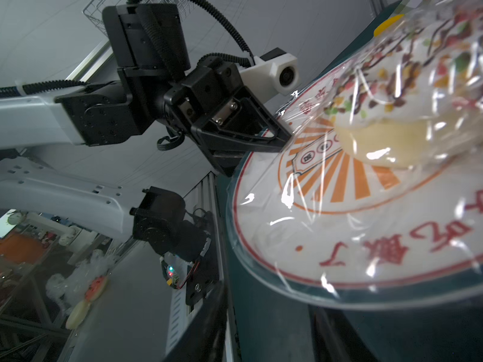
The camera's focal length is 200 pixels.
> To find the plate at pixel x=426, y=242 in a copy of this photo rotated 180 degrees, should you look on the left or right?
Left.
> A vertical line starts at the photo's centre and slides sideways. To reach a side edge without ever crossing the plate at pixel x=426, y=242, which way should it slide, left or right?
Left.
